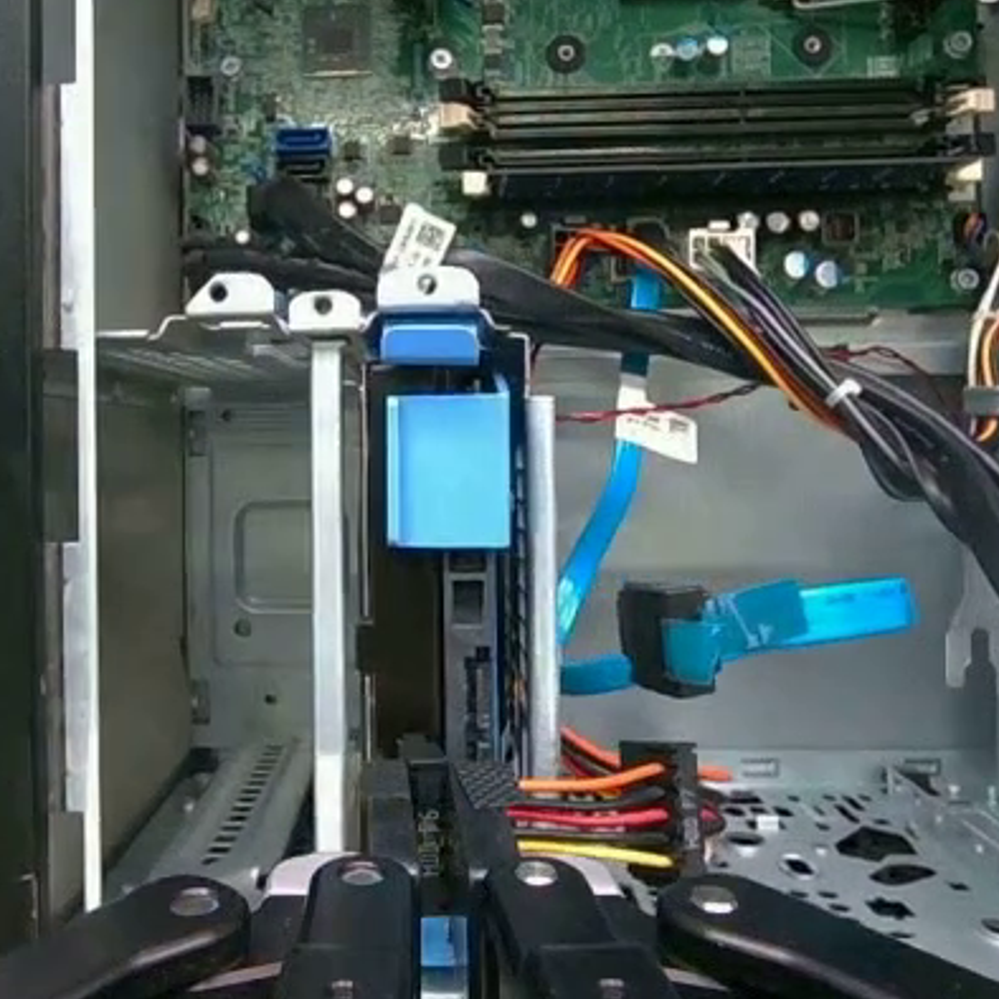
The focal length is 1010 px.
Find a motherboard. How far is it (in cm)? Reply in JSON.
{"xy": [528, 19], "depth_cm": 31.4}
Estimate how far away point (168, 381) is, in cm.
29.8
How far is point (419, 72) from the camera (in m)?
0.315
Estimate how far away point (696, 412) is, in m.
0.326
